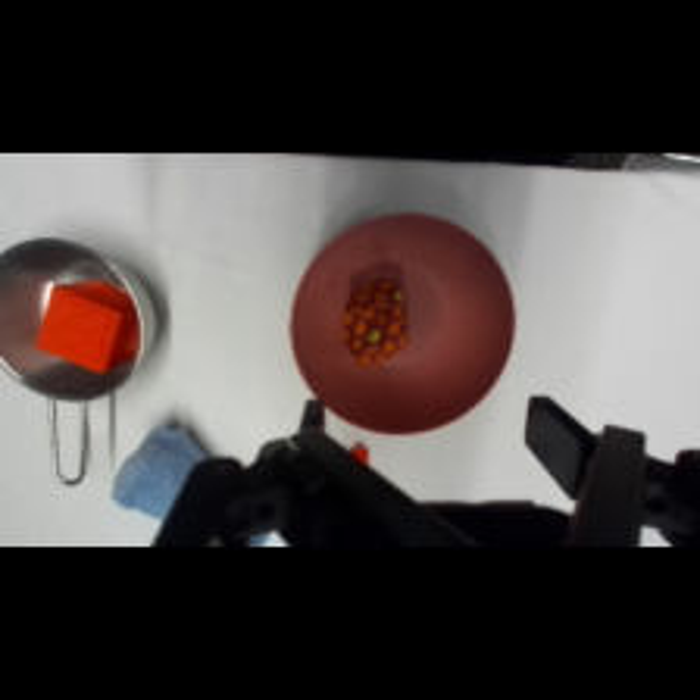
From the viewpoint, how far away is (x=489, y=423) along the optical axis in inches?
14.84

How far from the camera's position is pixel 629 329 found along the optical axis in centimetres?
35.6

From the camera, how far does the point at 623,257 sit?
34.0cm

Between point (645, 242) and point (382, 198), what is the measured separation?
0.24 metres

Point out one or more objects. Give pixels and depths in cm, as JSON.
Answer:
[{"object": "bright red block", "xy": [82, 326], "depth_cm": 30.5}]

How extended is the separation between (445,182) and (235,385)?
10.48 inches

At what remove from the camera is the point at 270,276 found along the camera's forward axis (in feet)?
1.12

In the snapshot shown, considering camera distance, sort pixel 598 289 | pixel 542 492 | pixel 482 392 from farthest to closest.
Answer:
pixel 542 492
pixel 598 289
pixel 482 392

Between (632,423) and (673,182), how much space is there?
8.82 inches

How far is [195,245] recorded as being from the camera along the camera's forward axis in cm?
33.6

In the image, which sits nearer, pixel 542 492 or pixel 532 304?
pixel 532 304

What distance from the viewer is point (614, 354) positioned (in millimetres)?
361

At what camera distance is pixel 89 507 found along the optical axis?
0.40 m

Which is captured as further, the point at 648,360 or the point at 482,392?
the point at 648,360

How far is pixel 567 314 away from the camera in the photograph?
0.35 meters

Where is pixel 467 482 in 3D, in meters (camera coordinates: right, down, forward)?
(0.120, 0.133, 0.392)

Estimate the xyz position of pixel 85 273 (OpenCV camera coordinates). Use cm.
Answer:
(-24.1, -7.4, 34.3)

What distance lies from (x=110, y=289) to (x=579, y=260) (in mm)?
422
